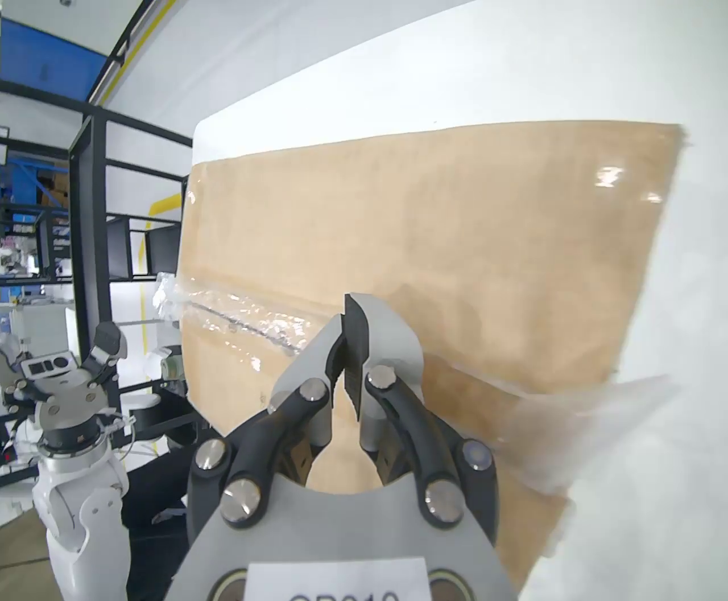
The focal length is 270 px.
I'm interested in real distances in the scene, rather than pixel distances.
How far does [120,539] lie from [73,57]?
3751 mm

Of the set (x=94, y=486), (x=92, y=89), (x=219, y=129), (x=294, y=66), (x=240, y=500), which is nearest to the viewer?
(x=240, y=500)

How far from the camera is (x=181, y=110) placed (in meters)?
1.660

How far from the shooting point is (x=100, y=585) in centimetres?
32.8

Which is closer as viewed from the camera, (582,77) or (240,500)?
(240,500)

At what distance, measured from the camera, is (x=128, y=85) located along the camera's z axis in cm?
217.7

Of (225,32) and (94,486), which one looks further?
(225,32)

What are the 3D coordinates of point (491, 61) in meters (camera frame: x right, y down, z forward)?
(0.130, -0.226, 0.239)

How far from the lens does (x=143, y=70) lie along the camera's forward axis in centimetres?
199.3

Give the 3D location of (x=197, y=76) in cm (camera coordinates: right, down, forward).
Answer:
(-92.8, -134.5, 154.0)

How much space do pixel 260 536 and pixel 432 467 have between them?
0.038 m

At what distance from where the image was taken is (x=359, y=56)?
32.0cm

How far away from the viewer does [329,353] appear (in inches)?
3.78

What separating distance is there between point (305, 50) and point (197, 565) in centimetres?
148.8

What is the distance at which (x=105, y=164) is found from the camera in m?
0.571

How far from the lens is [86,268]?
729 mm

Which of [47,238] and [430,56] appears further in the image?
[47,238]

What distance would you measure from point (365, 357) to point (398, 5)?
1249 millimetres

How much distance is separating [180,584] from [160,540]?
2.783 feet

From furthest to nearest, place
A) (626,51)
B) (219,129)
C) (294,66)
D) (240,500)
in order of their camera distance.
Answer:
(294,66) > (219,129) > (626,51) > (240,500)

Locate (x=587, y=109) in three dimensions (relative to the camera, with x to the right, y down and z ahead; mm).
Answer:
(190, -156, 202)

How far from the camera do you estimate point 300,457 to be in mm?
76
